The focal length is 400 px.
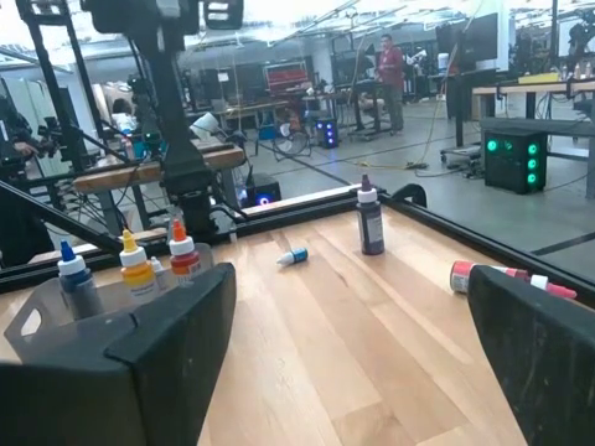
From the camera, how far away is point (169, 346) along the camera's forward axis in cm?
7.0

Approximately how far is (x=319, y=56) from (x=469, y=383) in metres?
4.65

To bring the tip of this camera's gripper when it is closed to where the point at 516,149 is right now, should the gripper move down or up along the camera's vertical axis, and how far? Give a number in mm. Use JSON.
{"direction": "up", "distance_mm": 586}

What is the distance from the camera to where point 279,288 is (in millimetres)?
545

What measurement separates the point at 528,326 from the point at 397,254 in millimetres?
514

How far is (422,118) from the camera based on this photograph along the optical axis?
4776 millimetres

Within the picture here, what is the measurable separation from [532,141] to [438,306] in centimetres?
302.0

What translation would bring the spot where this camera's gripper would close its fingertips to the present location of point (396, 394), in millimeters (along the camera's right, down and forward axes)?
(67, 125, 222)

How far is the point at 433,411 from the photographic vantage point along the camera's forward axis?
0.31 metres

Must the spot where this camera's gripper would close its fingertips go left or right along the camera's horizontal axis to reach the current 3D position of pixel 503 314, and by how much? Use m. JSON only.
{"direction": "right", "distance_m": 0.031}

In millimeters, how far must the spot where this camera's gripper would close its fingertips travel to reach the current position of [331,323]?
349

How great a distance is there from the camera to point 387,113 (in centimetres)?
478.5

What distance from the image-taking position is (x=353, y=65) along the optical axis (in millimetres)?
4503

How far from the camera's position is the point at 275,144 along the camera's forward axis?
4.60m

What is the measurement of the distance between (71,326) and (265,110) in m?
4.34

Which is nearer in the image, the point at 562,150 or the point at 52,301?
the point at 52,301

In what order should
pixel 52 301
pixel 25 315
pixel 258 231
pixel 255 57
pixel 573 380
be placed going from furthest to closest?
pixel 255 57
pixel 258 231
pixel 52 301
pixel 25 315
pixel 573 380

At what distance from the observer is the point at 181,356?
7.5 cm

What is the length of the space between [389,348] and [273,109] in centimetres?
439.5

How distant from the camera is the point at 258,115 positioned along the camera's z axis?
4505 mm

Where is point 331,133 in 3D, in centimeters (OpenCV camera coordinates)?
(40.0, -104.4, 464.4)

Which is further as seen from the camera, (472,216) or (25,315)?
(472,216)

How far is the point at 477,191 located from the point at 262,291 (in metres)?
3.08

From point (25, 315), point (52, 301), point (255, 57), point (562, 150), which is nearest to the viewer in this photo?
point (25, 315)

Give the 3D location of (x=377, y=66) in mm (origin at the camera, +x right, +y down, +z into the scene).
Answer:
(893, -1745, 4410)

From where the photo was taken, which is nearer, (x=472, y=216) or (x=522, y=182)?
(x=472, y=216)

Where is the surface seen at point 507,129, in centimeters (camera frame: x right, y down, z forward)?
(165.9, -73.8, 307.6)
